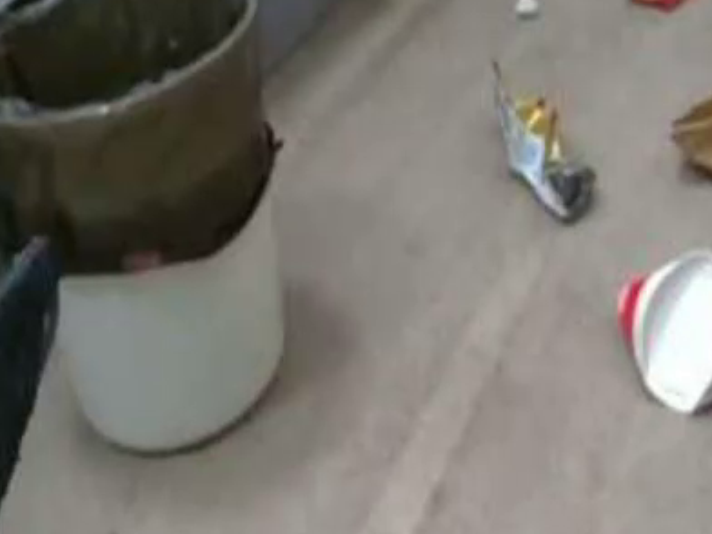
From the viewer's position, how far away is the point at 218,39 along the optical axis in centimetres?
79.8

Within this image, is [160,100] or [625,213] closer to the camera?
[160,100]

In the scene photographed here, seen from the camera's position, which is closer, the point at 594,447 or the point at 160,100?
the point at 160,100

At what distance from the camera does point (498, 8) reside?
132.8 centimetres

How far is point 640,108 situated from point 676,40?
15.4 centimetres

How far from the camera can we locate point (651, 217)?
909 millimetres

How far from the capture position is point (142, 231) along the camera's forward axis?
0.667m

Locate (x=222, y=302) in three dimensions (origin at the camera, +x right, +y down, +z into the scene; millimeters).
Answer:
(-109, 23, 727)

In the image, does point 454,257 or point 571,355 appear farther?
point 454,257

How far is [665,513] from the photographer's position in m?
0.645

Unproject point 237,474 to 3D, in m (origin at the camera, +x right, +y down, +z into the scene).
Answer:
(-0.101, 0.133, 0.747)

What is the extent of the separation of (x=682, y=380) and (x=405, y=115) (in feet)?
1.713

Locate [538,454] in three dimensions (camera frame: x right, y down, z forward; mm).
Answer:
(147, 115, 707)

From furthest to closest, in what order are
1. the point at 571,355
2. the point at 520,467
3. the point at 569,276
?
the point at 569,276 > the point at 571,355 > the point at 520,467

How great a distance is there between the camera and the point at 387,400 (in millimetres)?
779

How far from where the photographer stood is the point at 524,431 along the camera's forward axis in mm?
728

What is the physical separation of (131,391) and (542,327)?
370 mm

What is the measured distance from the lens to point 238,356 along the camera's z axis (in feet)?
2.491

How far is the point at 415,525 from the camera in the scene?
2.229ft

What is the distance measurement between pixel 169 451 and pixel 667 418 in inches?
16.67

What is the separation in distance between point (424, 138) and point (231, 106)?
1.490 ft

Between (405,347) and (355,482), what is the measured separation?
14.0 cm

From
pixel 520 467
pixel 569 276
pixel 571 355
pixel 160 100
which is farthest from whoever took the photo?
pixel 569 276
